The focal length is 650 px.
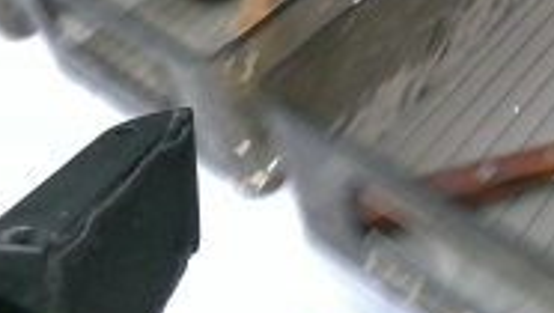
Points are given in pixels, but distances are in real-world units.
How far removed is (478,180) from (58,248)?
190mm

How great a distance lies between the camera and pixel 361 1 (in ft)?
0.683

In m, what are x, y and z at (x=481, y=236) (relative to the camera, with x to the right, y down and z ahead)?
(0.049, 0.019, 0.151)

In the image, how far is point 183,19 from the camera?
345mm

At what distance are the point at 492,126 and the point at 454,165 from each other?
26mm

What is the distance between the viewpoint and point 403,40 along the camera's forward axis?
24.0 cm

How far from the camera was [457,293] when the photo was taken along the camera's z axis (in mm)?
183

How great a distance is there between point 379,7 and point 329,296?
102mm

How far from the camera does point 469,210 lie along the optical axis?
9.32 inches

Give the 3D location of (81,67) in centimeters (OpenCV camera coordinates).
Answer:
(-8.6, -4.1, 30.8)

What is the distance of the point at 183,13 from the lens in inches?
13.67

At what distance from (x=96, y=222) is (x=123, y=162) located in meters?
0.011

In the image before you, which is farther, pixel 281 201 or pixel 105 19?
pixel 281 201

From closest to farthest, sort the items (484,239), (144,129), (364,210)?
(144,129) < (484,239) < (364,210)

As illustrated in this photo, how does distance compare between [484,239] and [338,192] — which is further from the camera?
[338,192]

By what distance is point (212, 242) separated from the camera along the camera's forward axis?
0.838 ft

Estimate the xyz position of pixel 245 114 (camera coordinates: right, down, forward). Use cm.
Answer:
(-1.0, -1.5, 23.1)

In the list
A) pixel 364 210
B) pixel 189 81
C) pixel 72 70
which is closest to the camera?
pixel 364 210

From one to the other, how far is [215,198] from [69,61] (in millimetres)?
105

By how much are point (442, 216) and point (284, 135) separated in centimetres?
5.7

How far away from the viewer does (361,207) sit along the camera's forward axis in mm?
191

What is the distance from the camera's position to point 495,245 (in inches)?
5.86

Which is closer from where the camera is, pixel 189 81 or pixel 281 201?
pixel 189 81
